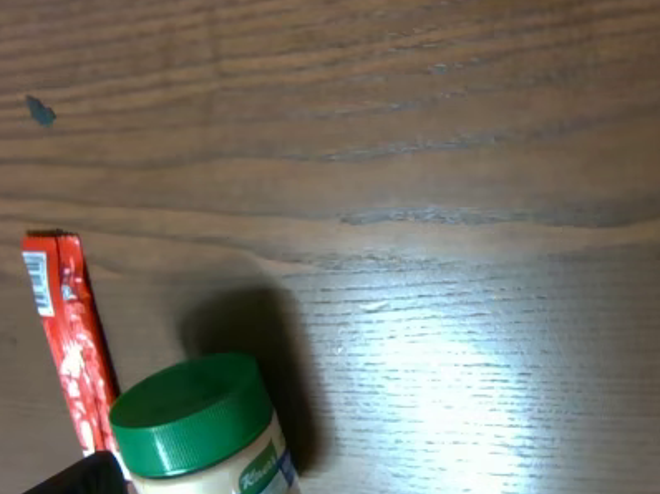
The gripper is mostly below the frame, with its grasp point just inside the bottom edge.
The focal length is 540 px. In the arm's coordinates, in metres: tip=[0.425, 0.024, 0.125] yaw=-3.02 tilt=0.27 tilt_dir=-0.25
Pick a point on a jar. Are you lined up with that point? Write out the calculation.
Jar: pixel (194, 418)
Going straight down, the gripper lands at: (467, 272)
Gap right in the image ≈ -0.098 m
Gap up in the image ≈ -0.052 m
Image right, in the arm's axes = (cos(yaw), sin(yaw)) = (cos(-3.02), sin(-3.02)) = (-0.993, -0.121)
Image up, in the arm's axes = (-sin(yaw), cos(yaw)) = (0.121, -0.993)
Move = gap right * image right + gap up * image up = -0.098 * (-0.993, -0.121) + (-0.052) * (0.121, -0.993) = (0.091, 0.063) m
Target = tip + move = (0.425, 0.024) + (0.091, 0.063) = (0.516, 0.087) m
Length of the move = sqrt(0.091^2 + 0.063^2) = 0.111 m
Lined up (within 0.02 m)? 0.111 >= 0.02, so no
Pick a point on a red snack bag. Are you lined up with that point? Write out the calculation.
Red snack bag: pixel (53, 261)
Going straight down, the gripper lands at: (467, 272)
Gap right in the image ≈ -0.206 m
Gap up in the image ≈ -0.009 m, ignoring height (the point only appears above the landing spot because of the viewpoint)
Image right, in the arm's axes = (cos(yaw), sin(yaw)) = (cos(-3.02), sin(-3.02)) = (-0.993, -0.121)
Image up, in the arm's axes = (-sin(yaw), cos(yaw)) = (0.121, -0.993)
Move = gap right * image right + gap up * image up = -0.206 * (-0.993, -0.121) + (-0.009) * (0.121, -0.993) = (0.203, 0.034) m
Target = tip + move = (0.425, 0.024) + (0.203, 0.034) = (0.628, 0.058) m
Length of the move = sqrt(0.203^2 + 0.034^2) = 0.206 m
Lined up (within 0.02 m)? 0.206 >= 0.02, so no
